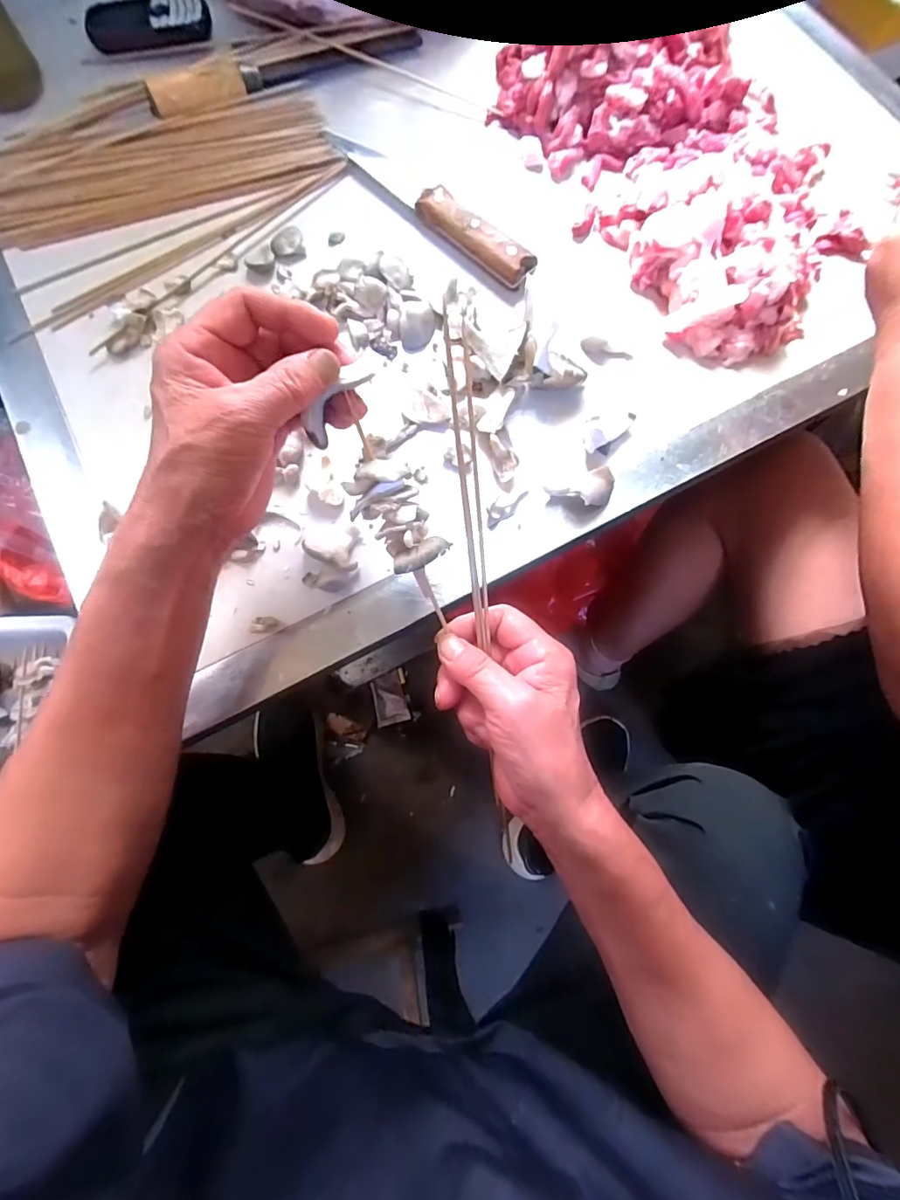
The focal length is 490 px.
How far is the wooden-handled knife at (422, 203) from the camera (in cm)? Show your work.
Edge pixels: (331, 134), (524, 286)
Real size across the line of sight ≈ 21.2 cm
Size in the image = √((524 − 331)² + (286 − 134)²) = 246 px
Depth = focal length × real size ÷ size in the image = 490 × 21.2 ÷ 246 = 42.2 cm
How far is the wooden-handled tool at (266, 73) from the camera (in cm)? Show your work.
Edge pixels: (150, 106), (411, 27)
Real size across the line of sight ≈ 25.7 cm
Size in the image = √((411 − 150)² + (106 − 27)²) = 273 px
Depth = focal length × real size ÷ size in the image = 490 × 25.7 ÷ 273 = 46.1 cm
